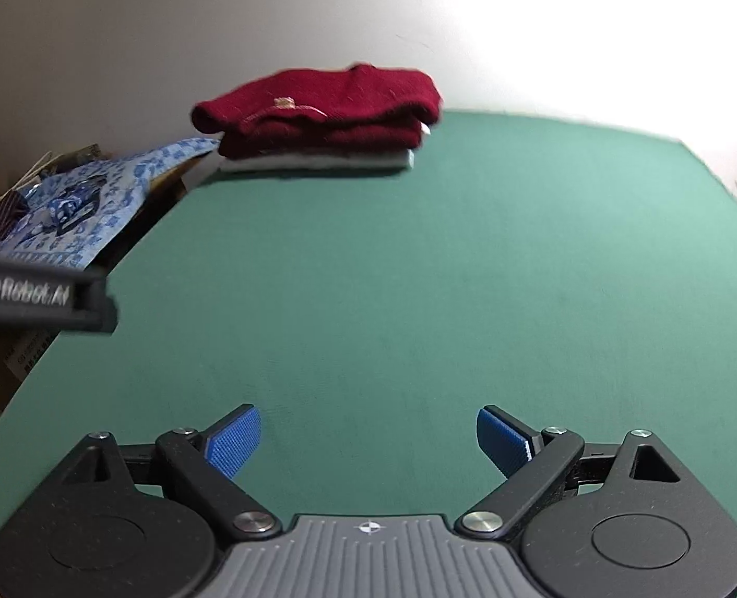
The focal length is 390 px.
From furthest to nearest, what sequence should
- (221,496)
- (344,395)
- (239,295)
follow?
(239,295), (344,395), (221,496)

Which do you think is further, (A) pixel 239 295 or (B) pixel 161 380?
(A) pixel 239 295

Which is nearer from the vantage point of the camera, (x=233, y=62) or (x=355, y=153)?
(x=355, y=153)

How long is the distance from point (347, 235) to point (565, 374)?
221 mm

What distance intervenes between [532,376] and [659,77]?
2.156ft

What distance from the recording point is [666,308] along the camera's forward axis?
243 mm

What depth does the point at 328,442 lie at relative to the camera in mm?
203

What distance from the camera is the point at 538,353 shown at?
231 mm

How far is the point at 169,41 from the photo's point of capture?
2.036 ft

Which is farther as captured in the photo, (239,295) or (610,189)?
(610,189)

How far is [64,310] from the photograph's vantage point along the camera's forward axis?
107 millimetres

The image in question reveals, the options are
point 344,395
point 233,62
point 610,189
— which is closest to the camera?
point 344,395

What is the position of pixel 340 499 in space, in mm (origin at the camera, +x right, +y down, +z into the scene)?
(-14, 100, 177)

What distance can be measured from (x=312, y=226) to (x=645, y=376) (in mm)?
311

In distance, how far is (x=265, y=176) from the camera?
477mm

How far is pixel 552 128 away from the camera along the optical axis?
54.3cm

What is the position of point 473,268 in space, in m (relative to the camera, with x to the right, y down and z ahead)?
(0.082, -0.025, 0.300)

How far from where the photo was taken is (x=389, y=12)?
1.757ft

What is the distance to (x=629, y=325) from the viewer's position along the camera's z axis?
0.237 meters

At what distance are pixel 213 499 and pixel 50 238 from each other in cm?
69.9

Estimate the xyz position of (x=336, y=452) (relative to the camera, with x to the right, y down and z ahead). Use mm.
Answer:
(-17, 82, 198)

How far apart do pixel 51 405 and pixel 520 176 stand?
0.526 meters

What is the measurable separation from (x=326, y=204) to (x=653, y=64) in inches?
24.79
